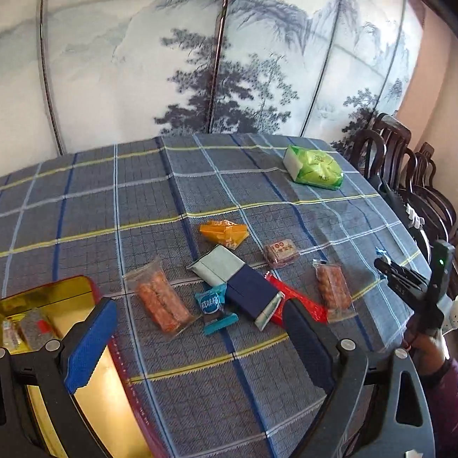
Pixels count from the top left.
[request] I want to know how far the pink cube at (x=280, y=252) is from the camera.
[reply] The pink cube at (x=280, y=252) lies at roughly 28.6 cm from the camera.
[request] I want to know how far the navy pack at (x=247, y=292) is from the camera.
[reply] The navy pack at (x=247, y=292) lies at roughly 24.6 cm from the camera.
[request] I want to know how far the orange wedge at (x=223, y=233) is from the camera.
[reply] The orange wedge at (x=223, y=233) lies at roughly 28.8 cm from the camera.
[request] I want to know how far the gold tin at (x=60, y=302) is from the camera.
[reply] The gold tin at (x=60, y=302) lies at roughly 22.8 cm from the camera.
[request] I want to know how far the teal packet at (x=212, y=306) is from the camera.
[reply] The teal packet at (x=212, y=306) lies at roughly 23.0 cm from the camera.
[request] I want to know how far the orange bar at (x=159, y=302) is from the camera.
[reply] The orange bar at (x=159, y=302) lies at roughly 23.5 cm from the camera.
